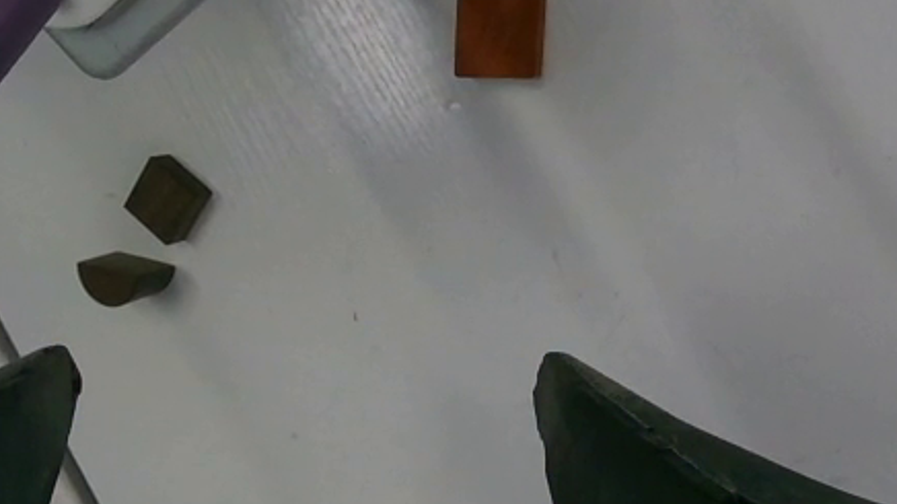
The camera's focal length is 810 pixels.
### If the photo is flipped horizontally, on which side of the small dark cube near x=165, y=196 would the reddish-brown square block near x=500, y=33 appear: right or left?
left

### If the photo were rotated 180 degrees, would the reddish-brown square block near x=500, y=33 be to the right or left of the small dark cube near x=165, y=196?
left

